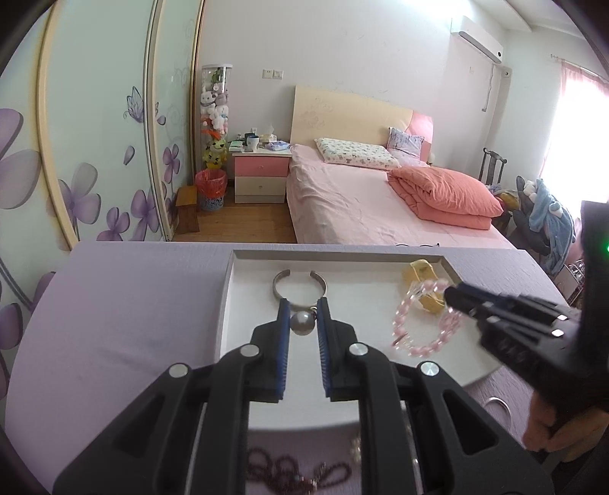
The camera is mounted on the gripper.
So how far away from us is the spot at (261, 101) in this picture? 171 cm
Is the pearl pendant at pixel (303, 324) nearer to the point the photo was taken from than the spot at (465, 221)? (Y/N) Y
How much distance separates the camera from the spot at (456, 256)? 40 cm
